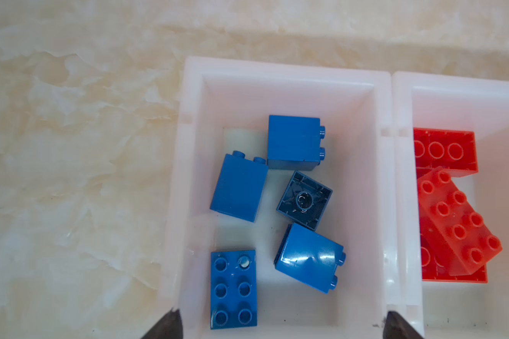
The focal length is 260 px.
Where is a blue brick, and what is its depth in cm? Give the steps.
Location: (232, 265)
Opposite edges: (211, 290), (256, 288)
Span in pixels = √((256 − 211)² + (290 − 288)²) = 45 px
Real span ≈ 3.0 cm
Depth = focal length × real span / span in pixels = 260 × 3.0 / 45 = 17.3 cm
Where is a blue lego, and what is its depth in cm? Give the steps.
Location: (240, 185)
Opposite edges: (231, 215), (247, 160)
Span in pixels = √((247 − 231)² + (215 − 160)²) = 57 px
Real span ≈ 3.8 cm
Depth = focal length × real span / span in pixels = 260 × 3.8 / 57 = 17.3 cm
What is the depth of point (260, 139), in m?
0.215
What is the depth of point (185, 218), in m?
0.132
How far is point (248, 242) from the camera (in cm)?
20.2
